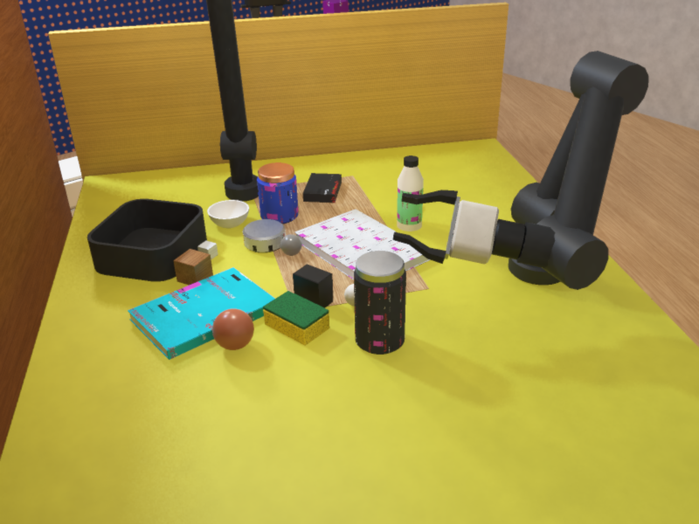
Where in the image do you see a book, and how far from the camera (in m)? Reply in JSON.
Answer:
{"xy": [354, 241], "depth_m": 1.422}

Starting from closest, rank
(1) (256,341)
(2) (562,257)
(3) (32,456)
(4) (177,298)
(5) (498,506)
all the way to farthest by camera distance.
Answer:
(5) (498,506)
(3) (32,456)
(2) (562,257)
(1) (256,341)
(4) (177,298)

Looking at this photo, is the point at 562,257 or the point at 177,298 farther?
the point at 177,298

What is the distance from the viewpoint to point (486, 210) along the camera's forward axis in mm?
1125

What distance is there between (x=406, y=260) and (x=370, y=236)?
11.6 cm

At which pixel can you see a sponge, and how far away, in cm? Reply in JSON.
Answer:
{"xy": [296, 317], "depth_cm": 117.8}

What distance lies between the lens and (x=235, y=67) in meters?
1.471

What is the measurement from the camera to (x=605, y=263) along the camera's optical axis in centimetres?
110.8

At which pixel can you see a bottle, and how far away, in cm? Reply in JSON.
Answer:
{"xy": [410, 184], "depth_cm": 144.1}

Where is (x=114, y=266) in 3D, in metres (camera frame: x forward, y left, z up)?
(1.357, 0.441, -0.009)

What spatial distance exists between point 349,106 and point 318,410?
0.985 metres

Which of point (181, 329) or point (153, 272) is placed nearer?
point (181, 329)

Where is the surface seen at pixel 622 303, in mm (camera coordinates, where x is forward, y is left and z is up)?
(1259, -477, -72)

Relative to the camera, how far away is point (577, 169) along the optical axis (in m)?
1.139

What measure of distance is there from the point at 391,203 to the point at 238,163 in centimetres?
34.8

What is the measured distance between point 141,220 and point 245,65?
47.0cm

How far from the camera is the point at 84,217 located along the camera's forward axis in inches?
62.13

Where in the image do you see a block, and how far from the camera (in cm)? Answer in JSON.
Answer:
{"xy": [314, 285], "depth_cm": 123.0}

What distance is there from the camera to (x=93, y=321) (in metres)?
1.245

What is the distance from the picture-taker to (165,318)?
1216mm

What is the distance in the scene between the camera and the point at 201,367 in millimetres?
1135
